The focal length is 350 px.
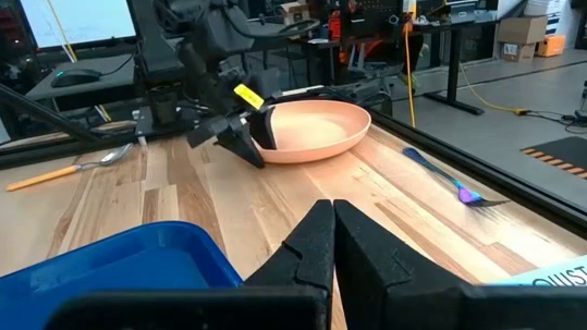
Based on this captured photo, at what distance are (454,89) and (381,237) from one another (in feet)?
12.713

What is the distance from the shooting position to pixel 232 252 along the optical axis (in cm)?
37.2

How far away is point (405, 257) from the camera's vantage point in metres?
0.069

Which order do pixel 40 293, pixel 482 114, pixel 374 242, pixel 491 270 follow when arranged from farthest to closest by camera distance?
1. pixel 482 114
2. pixel 40 293
3. pixel 491 270
4. pixel 374 242

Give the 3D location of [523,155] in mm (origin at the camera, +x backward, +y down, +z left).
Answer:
(-2508, -72, -1666)

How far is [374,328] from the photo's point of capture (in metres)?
0.066

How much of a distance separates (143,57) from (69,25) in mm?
2447

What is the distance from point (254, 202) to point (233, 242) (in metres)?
0.084

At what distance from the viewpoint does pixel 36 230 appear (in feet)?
1.468

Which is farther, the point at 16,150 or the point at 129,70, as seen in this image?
the point at 129,70

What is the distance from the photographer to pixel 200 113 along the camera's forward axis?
732 mm

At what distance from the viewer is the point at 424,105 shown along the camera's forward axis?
3.761 m

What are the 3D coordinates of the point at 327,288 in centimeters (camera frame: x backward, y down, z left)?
(-6.1, 2.1, -0.6)

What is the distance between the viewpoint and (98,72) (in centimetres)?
105.6

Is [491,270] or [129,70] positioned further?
[129,70]

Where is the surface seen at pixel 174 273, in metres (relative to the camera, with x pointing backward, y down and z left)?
(-0.350, 0.106, 0.116)

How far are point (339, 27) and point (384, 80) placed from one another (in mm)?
1294

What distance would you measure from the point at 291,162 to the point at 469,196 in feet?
0.813

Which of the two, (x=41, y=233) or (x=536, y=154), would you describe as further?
(x=536, y=154)

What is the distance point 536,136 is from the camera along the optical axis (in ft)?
9.106

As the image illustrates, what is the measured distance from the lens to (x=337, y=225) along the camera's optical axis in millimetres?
86

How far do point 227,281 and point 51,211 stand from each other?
32.9 centimetres

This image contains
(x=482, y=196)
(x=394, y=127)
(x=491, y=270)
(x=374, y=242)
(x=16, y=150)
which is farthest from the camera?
(x=16, y=150)
